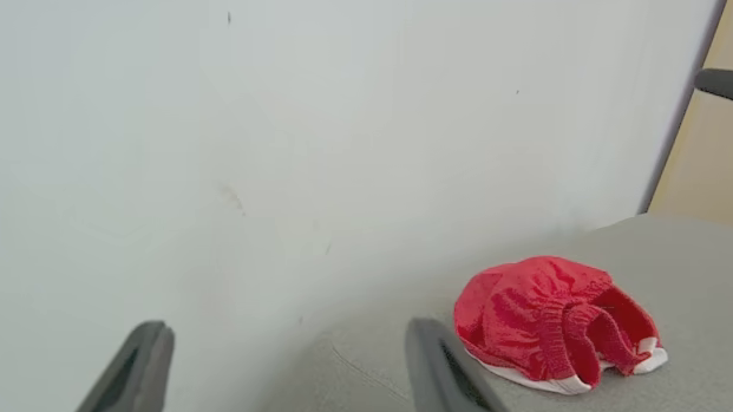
[request] What's the depth to the spot at (419, 59) in cm?
[reply] roughly 74.0 centimetres
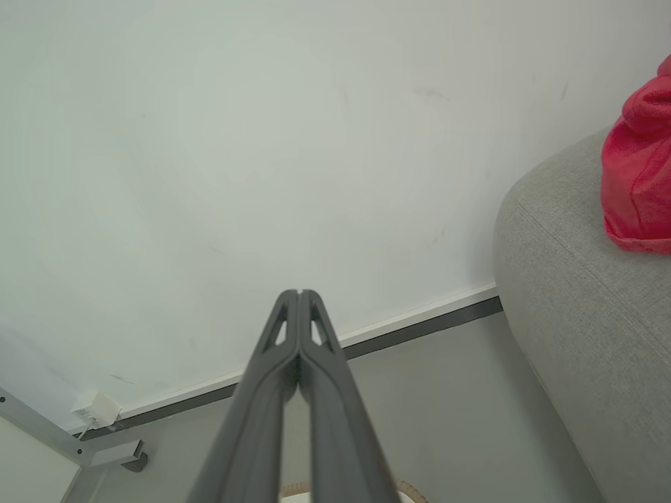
[request] What's the depth to the spot at (184, 410) in cm?
[reply] roughly 86.0 centimetres
